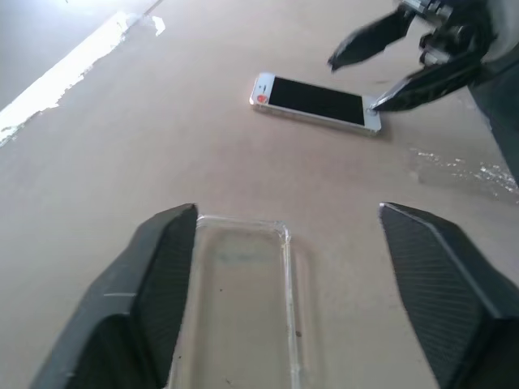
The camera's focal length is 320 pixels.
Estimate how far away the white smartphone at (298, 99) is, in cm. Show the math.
Actual size ≈ 12.1 cm
Edge pixels: (253, 89), (380, 119)
Size in the image = sqrt((380 - 253)^2 + (119 - 89)^2) = 130 px
Distance = focal length * actual size / size in the image = 320 * 12.1 / 130 = 29.8 cm
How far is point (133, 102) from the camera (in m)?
0.27
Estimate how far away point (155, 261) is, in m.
0.07
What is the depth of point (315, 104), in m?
0.29
